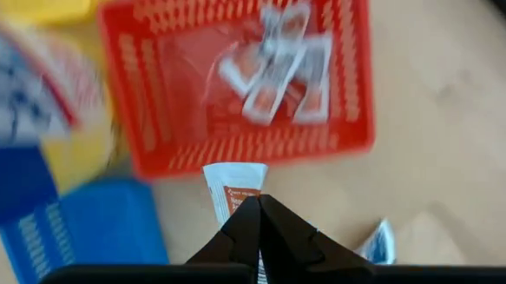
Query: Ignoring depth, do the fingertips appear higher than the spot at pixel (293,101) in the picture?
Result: no
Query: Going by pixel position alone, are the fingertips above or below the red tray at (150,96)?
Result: below
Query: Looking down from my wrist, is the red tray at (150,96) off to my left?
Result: yes
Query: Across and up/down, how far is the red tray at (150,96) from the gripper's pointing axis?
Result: left: 6.8 cm, up: 2.5 cm
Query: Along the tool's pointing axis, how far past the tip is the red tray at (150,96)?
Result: 11.2 cm
